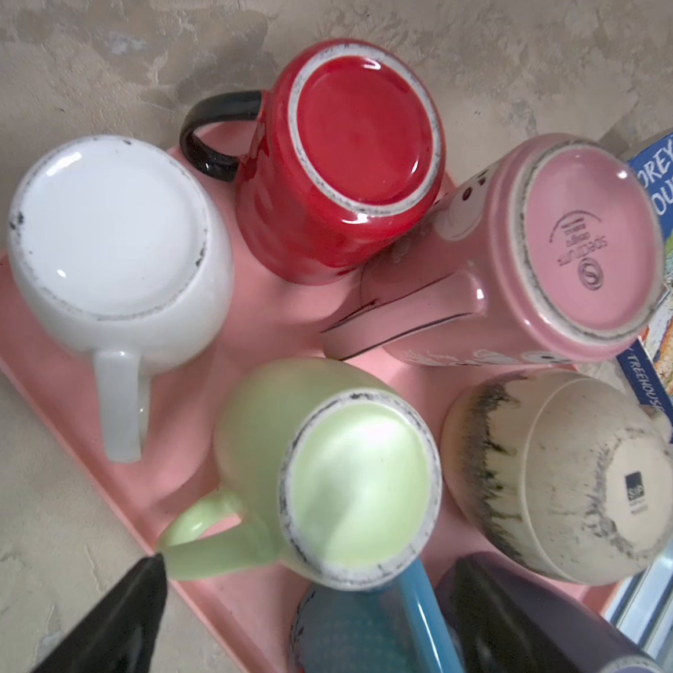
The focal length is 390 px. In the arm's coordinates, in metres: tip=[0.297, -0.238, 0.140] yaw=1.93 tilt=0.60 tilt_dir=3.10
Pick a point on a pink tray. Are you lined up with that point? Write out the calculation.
Pink tray: pixel (244, 604)
Going straight down, the gripper lands at: (285, 509)
Error right in the picture ≈ 0.000 m
Error up in the picture ≈ -0.080 m
Picture right, in the arm's axes = (cos(yaw), sin(yaw)) = (cos(1.93), sin(1.93)) = (-0.352, 0.936)
Picture up, in the arm's axes = (-sin(yaw), cos(yaw)) = (-0.936, -0.352)
Move = error right × picture right + error up × picture up = 0.000 × (-0.352, 0.936) + (-0.080) × (-0.936, -0.352) = (0.075, 0.028) m
Goal = tip + move = (0.297, -0.238) + (0.075, 0.028) = (0.372, -0.210) m
Distance to move = √(0.075² + 0.028²) = 0.080 m
Lined up (within 0.02 m)? 0.080 ≥ 0.02, so no
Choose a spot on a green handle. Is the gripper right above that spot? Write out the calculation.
Green handle: pixel (236, 549)
Going straight down, the gripper lands at: (285, 509)
Error right in the picture ≈ -0.012 m
Error up in the picture ≈ -0.019 m
Picture right, in the arm's axes = (cos(yaw), sin(yaw)) = (cos(1.93), sin(1.93)) = (-0.352, 0.936)
Picture up, in the arm's axes = (-sin(yaw), cos(yaw)) = (-0.936, -0.352)
Move = error right × picture right + error up × picture up = -0.012 × (-0.352, 0.936) + (-0.019) × (-0.936, -0.352) = (0.022, -0.005) m
Goal = tip + move = (0.297, -0.238) + (0.022, -0.005) = (0.319, -0.243) m
Distance to move = √(0.022² + (-0.005)²) = 0.023 m
Lined up (within 0.02 m)? 0.023 ≥ 0.02, so no
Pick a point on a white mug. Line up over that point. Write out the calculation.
White mug: pixel (117, 231)
Going straight down, the gripper lands at: (285, 509)
Error right in the picture ≈ -0.048 m
Error up in the picture ≈ 0.076 m
Picture right, in the arm's axes = (cos(yaw), sin(yaw)) = (cos(1.93), sin(1.93)) = (-0.352, 0.936)
Picture up, in the arm's axes = (-sin(yaw), cos(yaw)) = (-0.936, -0.352)
Move = error right × picture right + error up × picture up = -0.048 × (-0.352, 0.936) + 0.076 × (-0.936, -0.352) = (-0.054, -0.072) m
Goal = tip + move = (0.297, -0.238) + (-0.054, -0.072) = (0.243, -0.310) m
Distance to move = √((-0.054)² + (-0.072)²) = 0.090 m
Already lined up (within 0.02 m)? 0.090 ≥ 0.02, so no
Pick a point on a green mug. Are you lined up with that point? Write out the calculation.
Green mug: pixel (325, 448)
Going straight down, the gripper lands at: (285, 509)
Error right in the picture ≈ 0.012 m
Error up in the picture ≈ 0.016 m
Picture right, in the arm's axes = (cos(yaw), sin(yaw)) = (cos(1.93), sin(1.93)) = (-0.352, 0.936)
Picture up, in the arm's axes = (-sin(yaw), cos(yaw)) = (-0.936, -0.352)
Move = error right × picture right + error up × picture up = 0.012 × (-0.352, 0.936) + 0.016 × (-0.936, -0.352) = (-0.019, 0.006) m
Goal = tip + move = (0.297, -0.238) + (-0.019, 0.006) = (0.278, -0.232) m
Distance to move = √((-0.019)² + 0.006²) = 0.01992 m
Lined up (within 0.02 m)? 0.01992 < 0.02, so yes
